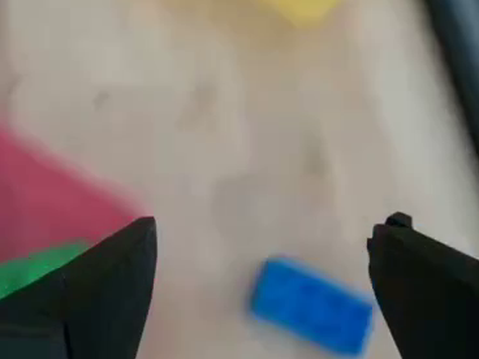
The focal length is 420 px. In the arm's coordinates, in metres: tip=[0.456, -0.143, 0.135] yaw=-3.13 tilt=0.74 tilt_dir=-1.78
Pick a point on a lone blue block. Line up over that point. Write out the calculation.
Lone blue block: pixel (313, 306)
Spot straight below the gripper: (189, 276)
Gap right in the image ≈ 0.063 m
Gap up in the image ≈ -0.016 m
Image right, in the arm's axes = (cos(yaw), sin(yaw)) = (cos(-3.13), sin(-3.13)) = (-1.000, -0.012)
Image up, in the arm's axes = (-sin(yaw), cos(yaw)) = (0.012, -1.000)
Move = gap right × image right + gap up × image up = 0.063 × (-1.000, -0.012) + (-0.016) × (0.012, -1.000) = (-0.063, 0.015) m
Target = tip + move = (0.456, -0.143) + (-0.063, 0.015) = (0.393, -0.128) m
Distance to move = √((-0.063)² + 0.015²) = 0.065 m
Already lined up (within 0.02 m)? 0.065 ≥ 0.02, so no
